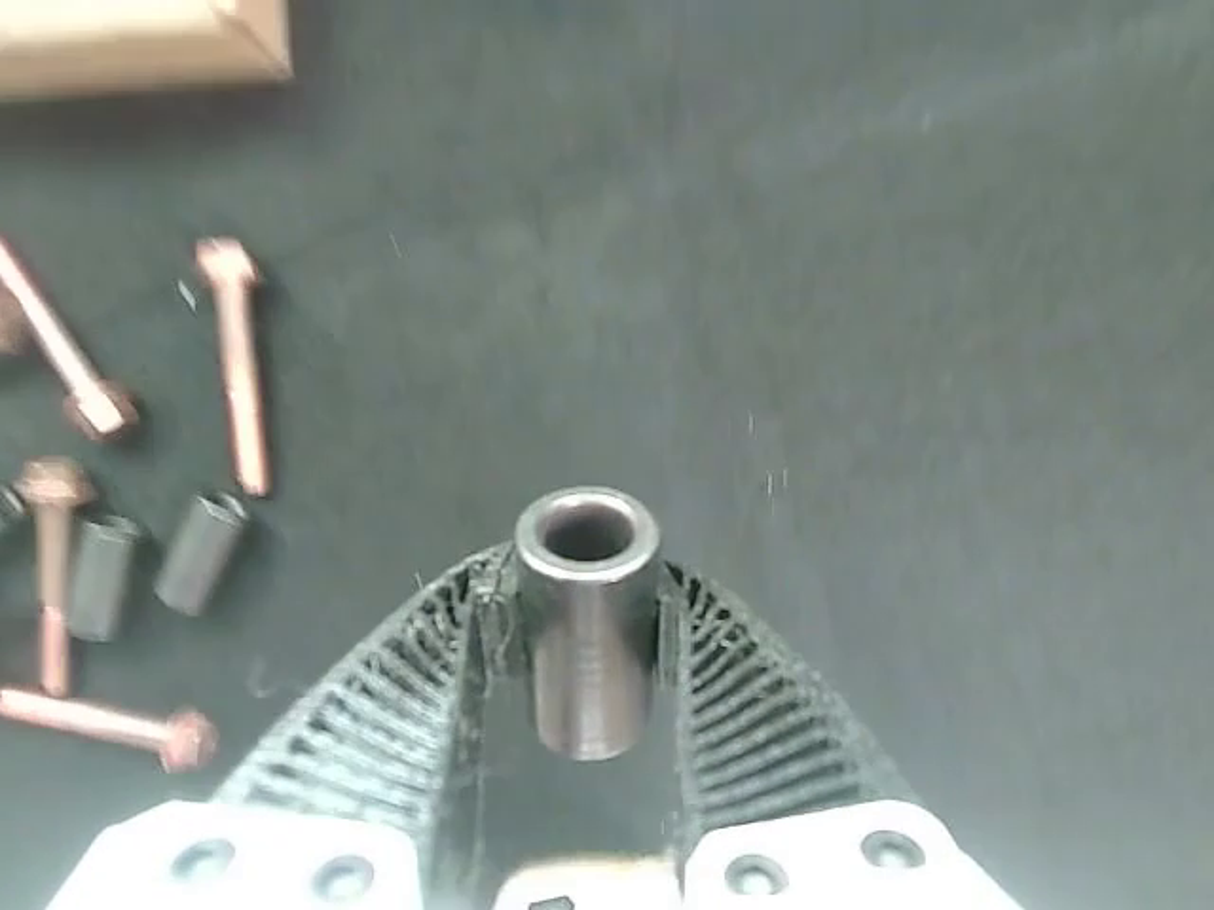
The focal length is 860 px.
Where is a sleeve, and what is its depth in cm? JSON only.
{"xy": [590, 647], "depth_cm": 11.9}
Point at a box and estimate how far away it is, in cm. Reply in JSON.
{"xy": [114, 38], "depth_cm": 25.0}
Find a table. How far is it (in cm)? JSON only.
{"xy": [911, 285], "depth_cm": 27.0}
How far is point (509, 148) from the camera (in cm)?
27.7
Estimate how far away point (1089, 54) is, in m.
0.263
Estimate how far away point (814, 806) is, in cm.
8.4
